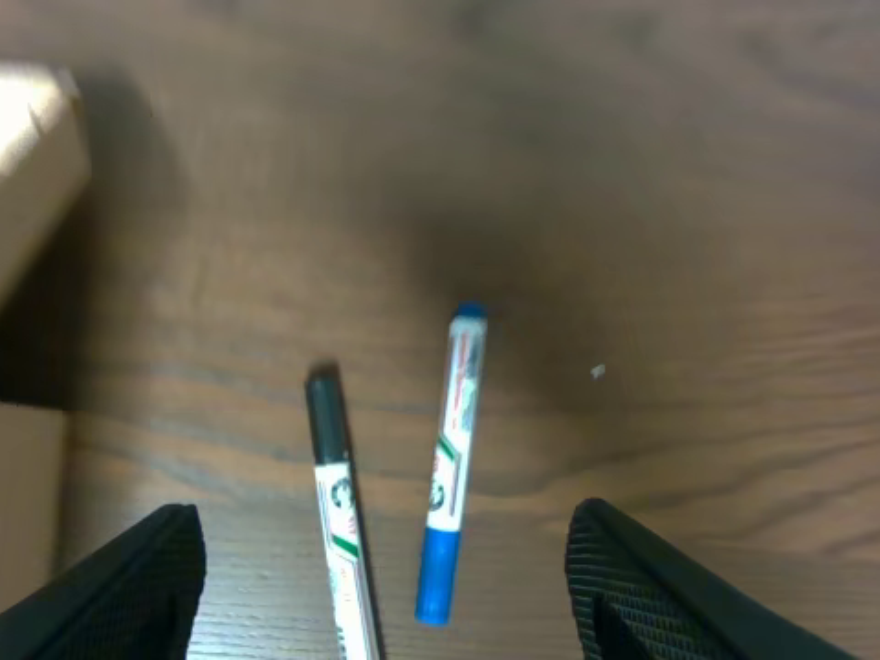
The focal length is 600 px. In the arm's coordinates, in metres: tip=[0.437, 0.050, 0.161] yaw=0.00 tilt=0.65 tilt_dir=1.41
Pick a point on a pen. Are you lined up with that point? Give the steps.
Pen: pixel (354, 616)
Spot straight below the gripper: (333, 491)
Error right in the image ≈ 0.010 m
Error up in the image ≈ -0.049 m
Image right, in the arm's axes = (cos(yaw), sin(yaw)) = (cos(0.00), sin(0.00)) = (1.000, 0.000)
Image up, in the arm's axes = (-sin(yaw), cos(yaw)) = (0.000, 1.000)
Move = error right × image right + error up × image up = 0.010 × (1.000, 0.000) + (-0.049) × (0.000, 1.000) = (0.010, -0.049) m
New position = tip + move = (0.437, 0.050) + (0.010, -0.049) = (0.447, 0.001) m
Length of the move = √(0.010² + (-0.049)²) = 0.050 m
Lined up (within 0.02 m)? 0.050 ≥ 0.02, so no
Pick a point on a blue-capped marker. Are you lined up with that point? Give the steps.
Blue-capped marker: pixel (468, 327)
Spot straight below the gripper: (333, 491)
Error right in the image ≈ 0.058 m
Error up in the image ≈ 0.071 m
Image right, in the arm's axes = (cos(yaw), sin(yaw)) = (cos(0.00), sin(0.00)) = (1.000, 0.000)
Image up, in the arm's axes = (-sin(yaw), cos(yaw)) = (0.000, 1.000)
Move = error right × image right + error up × image up = 0.058 × (1.000, 0.000) + 0.071 × (0.000, 1.000) = (0.058, 0.071) m
New position = tip + move = (0.437, 0.050) + (0.058, 0.071) = (0.495, 0.121) m
Length of the move = √(0.058² + 0.071²) = 0.092 m
Lined up (within 0.02 m)? 0.092 ≥ 0.02, so no
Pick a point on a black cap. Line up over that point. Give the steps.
Black cap: pixel (321, 387)
Spot straight below the gripper: (333, 491)
Error right in the image ≈ -0.006 m
Error up in the image ≈ 0.043 m
Image right, in the arm's axes = (cos(yaw), sin(yaw)) = (cos(0.00), sin(0.00)) = (1.000, 0.000)
Image up, in the arm's axes = (-sin(yaw), cos(yaw)) = (0.000, 1.000)
Move = error right × image right + error up × image up = -0.006 × (1.000, 0.000) + 0.043 × (0.000, 1.000) = (-0.006, 0.043) m
New position = tip + move = (0.437, 0.050) + (-0.006, 0.043) = (0.431, 0.093) m
Length of the move = √((-0.006)² + 0.043²) = 0.043 m
Lined up before the move (within 0.02 m)? 0.043 ≥ 0.02, so no
